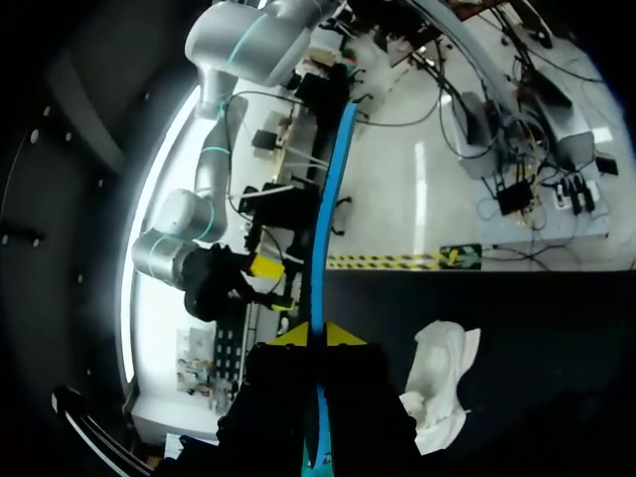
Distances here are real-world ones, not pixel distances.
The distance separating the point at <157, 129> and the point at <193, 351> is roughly 11 feet.
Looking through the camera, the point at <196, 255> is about 1 foot away.
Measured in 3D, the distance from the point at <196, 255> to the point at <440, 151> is 5 feet.
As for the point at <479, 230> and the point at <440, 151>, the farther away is the point at <440, 151>.
